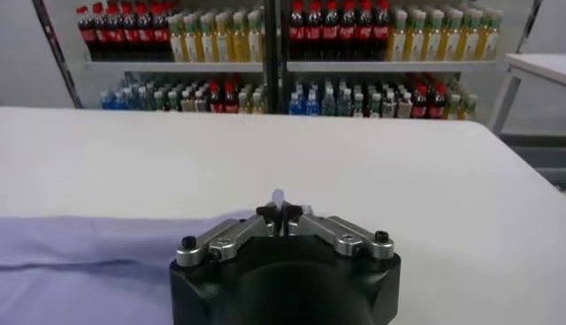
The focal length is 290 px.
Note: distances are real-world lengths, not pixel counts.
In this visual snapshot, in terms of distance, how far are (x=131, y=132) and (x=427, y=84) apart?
1305 mm

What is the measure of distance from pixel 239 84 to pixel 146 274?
4.420ft

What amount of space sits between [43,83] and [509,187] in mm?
2798

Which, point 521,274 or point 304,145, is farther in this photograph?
point 304,145

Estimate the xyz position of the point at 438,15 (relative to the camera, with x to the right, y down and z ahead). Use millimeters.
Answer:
(610, -604, 1165)

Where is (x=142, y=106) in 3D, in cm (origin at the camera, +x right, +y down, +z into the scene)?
(-72.4, -30.1, 147.3)

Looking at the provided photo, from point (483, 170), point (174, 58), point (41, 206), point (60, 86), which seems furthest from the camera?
point (60, 86)

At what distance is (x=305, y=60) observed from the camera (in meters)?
1.285

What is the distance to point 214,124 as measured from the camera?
55.2cm

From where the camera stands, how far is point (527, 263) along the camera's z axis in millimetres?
274

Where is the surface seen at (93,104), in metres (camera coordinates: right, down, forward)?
(-0.988, -0.314, 1.490)

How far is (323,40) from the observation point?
126.4 centimetres

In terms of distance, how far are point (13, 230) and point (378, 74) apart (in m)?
1.521

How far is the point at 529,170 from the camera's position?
15.91 inches

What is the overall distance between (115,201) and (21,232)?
94 millimetres

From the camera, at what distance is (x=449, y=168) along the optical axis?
16.25 inches

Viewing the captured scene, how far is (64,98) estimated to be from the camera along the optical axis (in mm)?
2189

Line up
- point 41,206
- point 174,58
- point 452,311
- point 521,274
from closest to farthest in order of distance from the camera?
point 452,311 < point 521,274 < point 41,206 < point 174,58

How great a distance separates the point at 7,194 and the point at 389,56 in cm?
130.1

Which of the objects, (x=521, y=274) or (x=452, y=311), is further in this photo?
(x=521, y=274)

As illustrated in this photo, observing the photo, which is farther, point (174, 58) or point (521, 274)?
point (174, 58)

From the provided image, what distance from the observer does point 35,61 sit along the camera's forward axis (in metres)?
2.060

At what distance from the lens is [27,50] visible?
202.8 centimetres
